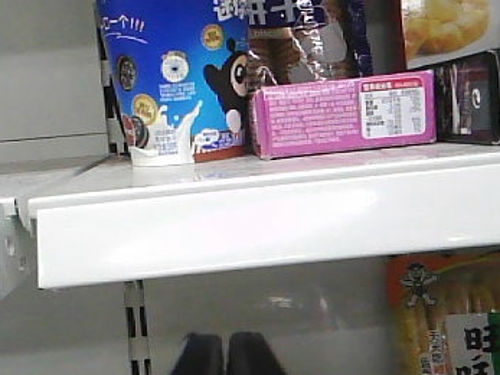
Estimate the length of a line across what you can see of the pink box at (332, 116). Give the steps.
Actual size ≈ 8.8 cm
Edge pixels: (253, 124), (435, 106)
Size in pixels = √((435 − 253)² + (124 − 106)²) = 183 px
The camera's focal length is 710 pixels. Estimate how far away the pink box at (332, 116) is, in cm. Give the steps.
Distance = focal length × actual size ÷ size in pixels = 710 × 8.8 ÷ 183 = 34.1 cm
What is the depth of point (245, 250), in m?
0.251
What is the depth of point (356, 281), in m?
0.647
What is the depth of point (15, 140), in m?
0.621
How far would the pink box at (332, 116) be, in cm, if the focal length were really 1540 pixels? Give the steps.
Distance = focal length × actual size ÷ size in pixels = 1540 × 8.8 ÷ 183 = 74.1 cm
